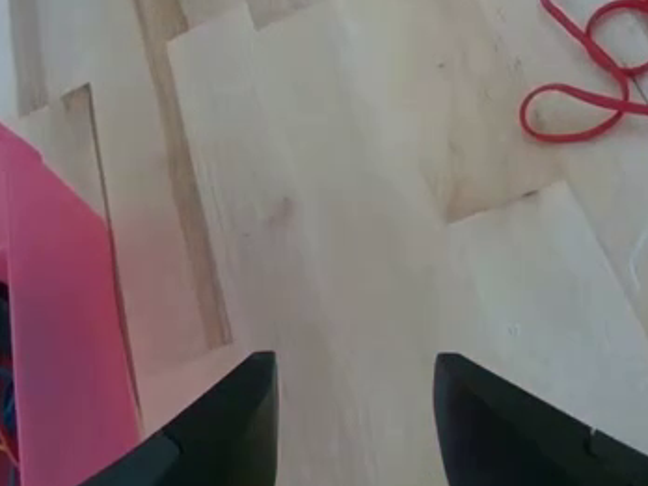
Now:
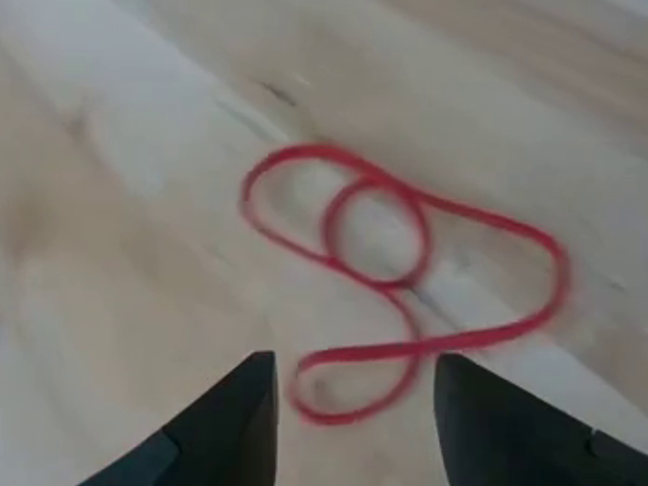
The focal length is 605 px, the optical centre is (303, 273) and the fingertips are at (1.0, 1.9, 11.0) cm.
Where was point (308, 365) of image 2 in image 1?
[543, 90]
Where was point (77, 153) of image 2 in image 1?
out of view
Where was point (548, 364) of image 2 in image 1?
out of view
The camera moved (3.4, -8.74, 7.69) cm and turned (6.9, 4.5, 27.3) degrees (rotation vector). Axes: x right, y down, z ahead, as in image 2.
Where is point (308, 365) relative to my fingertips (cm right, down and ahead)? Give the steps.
Same point in image 1: (543, 90)
Lens distortion: small
With the camera's turn undone = (543, 90) rotated by (-6.9, -4.5, -27.3) degrees = (397, 95)
Disparity in y = 95 - 365 = -270 px
Pixels from centre = 95 - 273 = -178 px
Depth = (focal length × move down - pixels from centre × move ahead) / disparity = (605 × (-8.74) - (-178) × 7.69) / (-270) = (-5287.7 - (-1368.82)) / (-270) = -3918.88 / (-270) = 14.5 cm
Right of the camera = (x - centre x) × depth / focal length = (308 - 303) × 14.5 / 605 = 0.1 cm
Down from the camera = (y - centre y) × depth / focal length = (365 - 273) × 14.5 / 605 = 2.2 cm
Offset = (right, down, depth) - fingertips = (0.1, 2.2, 14.5) - (1.0, 1.9, 11.0) = (-0.9, 0.3, 3.5) cm
Between the fingers? no
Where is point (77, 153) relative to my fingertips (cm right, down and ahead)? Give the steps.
Same point in image 1: out of view, so can't triangulate
Estimated depth ≈ 20.3 cm
Right of the camera = (x - centre x) × depth / focal length = (77 - 303) × 20.3 / 605 = -7.6 cm
Down from the camera = (y - centre y) × depth / focal length = (153 - 273) × 20.3 / 605 = -4.0 cm
Offset = (right, down, depth) - fingertips = (-7.6, -4.0, 20.3) - (1.0, 1.9, 11.0) = (-8.6, -5.9, 9.3) cm
Between the fingers? no
